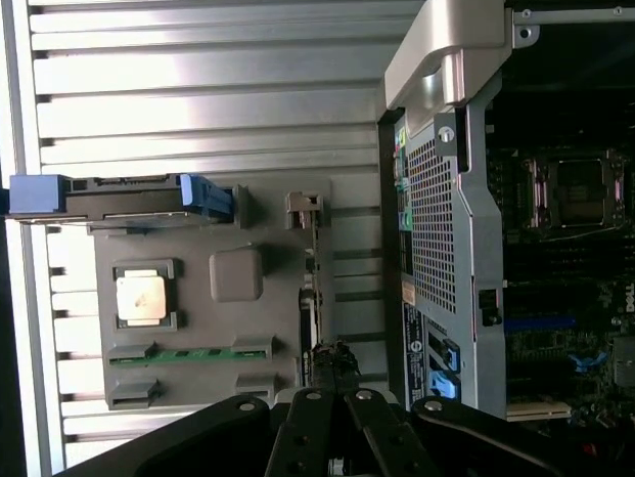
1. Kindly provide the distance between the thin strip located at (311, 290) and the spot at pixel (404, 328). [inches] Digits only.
4.4
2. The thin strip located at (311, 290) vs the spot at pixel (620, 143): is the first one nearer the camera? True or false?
true
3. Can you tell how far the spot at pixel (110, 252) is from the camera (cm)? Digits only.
36.5
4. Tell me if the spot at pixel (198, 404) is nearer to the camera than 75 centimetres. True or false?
true
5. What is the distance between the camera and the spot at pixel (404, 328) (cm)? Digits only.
36.9
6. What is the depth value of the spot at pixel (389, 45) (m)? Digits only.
0.376
